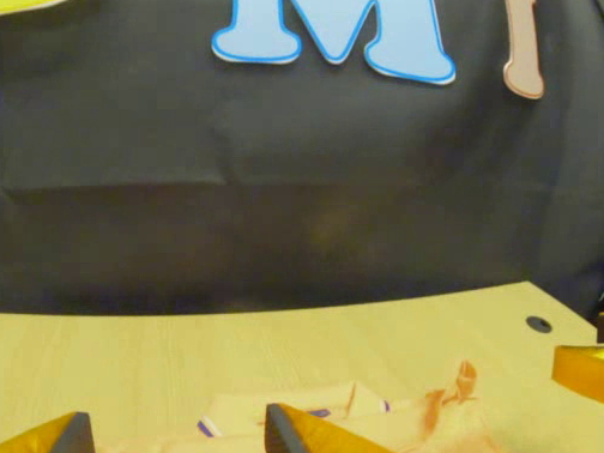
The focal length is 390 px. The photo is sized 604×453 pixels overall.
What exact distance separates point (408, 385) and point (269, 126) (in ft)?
1.282

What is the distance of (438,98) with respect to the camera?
0.531 m

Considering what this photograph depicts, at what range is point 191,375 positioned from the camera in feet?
1.192

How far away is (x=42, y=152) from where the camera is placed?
39.2cm

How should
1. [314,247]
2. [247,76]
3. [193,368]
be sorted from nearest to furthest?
[193,368] < [247,76] < [314,247]

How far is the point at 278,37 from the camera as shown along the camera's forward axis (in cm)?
45.1

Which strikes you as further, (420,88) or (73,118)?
(420,88)

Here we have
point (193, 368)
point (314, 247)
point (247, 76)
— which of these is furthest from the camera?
point (314, 247)

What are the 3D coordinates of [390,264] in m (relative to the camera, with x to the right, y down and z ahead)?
(0.144, 0.065, 0.604)

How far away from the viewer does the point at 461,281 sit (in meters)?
0.674

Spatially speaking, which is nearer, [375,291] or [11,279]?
[11,279]

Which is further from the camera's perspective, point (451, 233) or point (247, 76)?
point (451, 233)

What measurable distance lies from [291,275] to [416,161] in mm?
268

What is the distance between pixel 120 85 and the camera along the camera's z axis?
1.329 ft

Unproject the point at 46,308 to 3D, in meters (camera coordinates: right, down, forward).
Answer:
(-0.362, 0.137, 0.450)

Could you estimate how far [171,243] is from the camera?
1.585 ft

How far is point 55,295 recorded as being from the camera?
450 mm

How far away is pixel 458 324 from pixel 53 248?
1.958ft

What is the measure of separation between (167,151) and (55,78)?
0.184 meters

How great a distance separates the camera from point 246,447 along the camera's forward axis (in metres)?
0.271

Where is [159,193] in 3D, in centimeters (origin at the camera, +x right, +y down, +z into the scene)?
(-17.8, -4.9, 45.9)

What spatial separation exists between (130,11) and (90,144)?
0.208 meters

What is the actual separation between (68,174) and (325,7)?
1.424 ft
